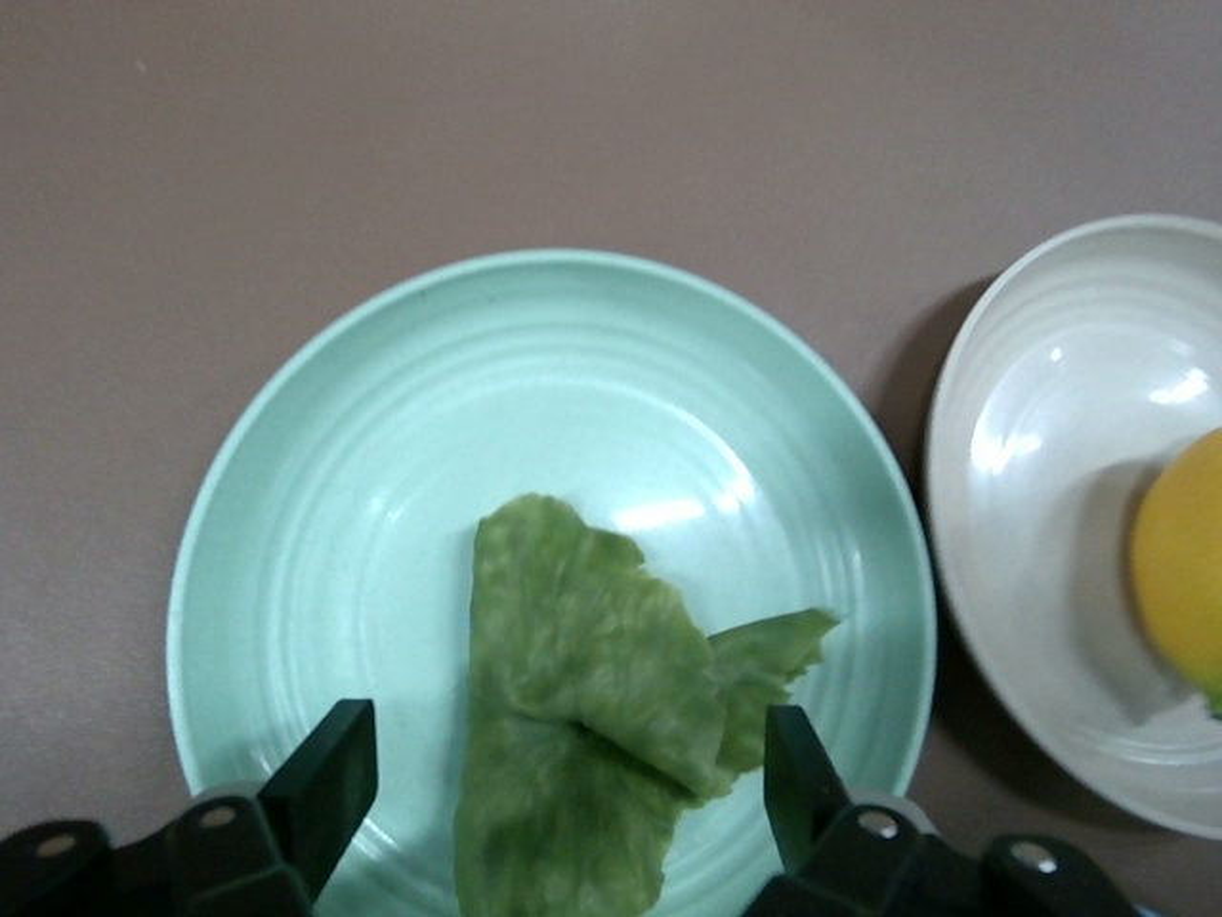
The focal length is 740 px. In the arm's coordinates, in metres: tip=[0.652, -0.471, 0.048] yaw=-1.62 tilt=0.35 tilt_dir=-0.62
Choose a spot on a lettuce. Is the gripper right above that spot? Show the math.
Lettuce: at (594, 709)
Spot straight below the gripper: (553, 726)
Gap right in the image ≈ 0.011 m
Gap up in the image ≈ 0.005 m
Image right, in the arm's axes = (cos(yaw), sin(yaw)) = (cos(-1.62), sin(-1.62)) = (-0.049, -0.999)
Image up, in the arm's axes = (-sin(yaw), cos(yaw)) = (0.999, -0.049)
Move = gap right × image right + gap up × image up = 0.011 × (-0.049, -0.999) + 0.005 × (0.999, -0.049) = (0.004, -0.011) m
Target = tip + move = (0.652, -0.471) + (0.004, -0.011) = (0.656, -0.482) m
Length of the move = √(0.004² + (-0.011)²) = 0.012 m
Lined up (within 0.02 m)? 0.012 < 0.02, so yes
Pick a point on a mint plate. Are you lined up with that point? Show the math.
Mint plate: at (289, 499)
Spot straight below the gripper: (553, 726)
Gap right in the image ≈ -0.071 m
Gap up in the image ≈ 0.061 m
Image right, in the arm's axes = (cos(yaw), sin(yaw)) = (cos(-1.62), sin(-1.62)) = (-0.049, -0.999)
Image up, in the arm's axes = (-sin(yaw), cos(yaw)) = (0.999, -0.049)
Move = gap right × image right + gap up × image up = -0.071 × (-0.049, -0.999) + 0.061 × (0.999, -0.049) = (0.064, 0.068) m
Target = tip + move = (0.652, -0.471) + (0.064, 0.068) = (0.716, -0.403) m
Length of the move = √(0.064² + 0.068²) = 0.093 m
Lined up (within 0.02 m)? 0.093 ≥ 0.02, so no
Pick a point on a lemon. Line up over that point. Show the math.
Lemon: at (1188, 568)
Spot straight below the gripper: (553, 726)
Gap right in the image ≈ 0.177 m
Gap up in the image ≈ 0.039 m
Image right, in the arm's axes = (cos(yaw), sin(yaw)) = (cos(-1.62), sin(-1.62)) = (-0.049, -0.999)
Image up, in the arm's axes = (-sin(yaw), cos(yaw)) = (0.999, -0.049)
Move = gap right × image right + gap up × image up = 0.177 × (-0.049, -0.999) + 0.039 × (0.999, -0.049) = (0.030, -0.179) m
Target = tip + move = (0.652, -0.471) + (0.030, -0.179) = (0.682, -0.650) m
Length of the move = √(0.030² + (-0.179)²) = 0.181 m
Lined up to begin with (within 0.02 m)? 0.181 ≥ 0.02, so no
